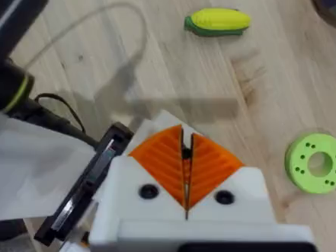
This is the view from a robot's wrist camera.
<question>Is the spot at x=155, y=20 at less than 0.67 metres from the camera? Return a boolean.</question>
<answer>true</answer>
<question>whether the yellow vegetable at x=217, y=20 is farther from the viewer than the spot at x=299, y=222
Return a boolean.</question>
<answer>false</answer>
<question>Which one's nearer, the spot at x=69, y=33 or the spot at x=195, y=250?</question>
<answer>the spot at x=195, y=250</answer>
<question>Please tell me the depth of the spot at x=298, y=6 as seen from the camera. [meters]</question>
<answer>0.399 metres</answer>
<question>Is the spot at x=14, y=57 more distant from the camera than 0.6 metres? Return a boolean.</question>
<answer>false</answer>
